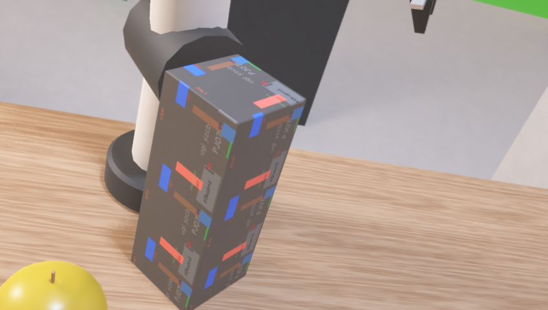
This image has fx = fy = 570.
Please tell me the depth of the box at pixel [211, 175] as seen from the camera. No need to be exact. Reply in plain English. The box at pixel [211, 175] is at a depth of 399 mm.
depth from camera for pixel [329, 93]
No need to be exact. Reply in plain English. The distance between the camera and pixel [329, 93] comes out to 2859 mm.
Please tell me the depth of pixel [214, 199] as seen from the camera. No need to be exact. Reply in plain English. From the lens, pixel [214, 199] is about 404 mm away.
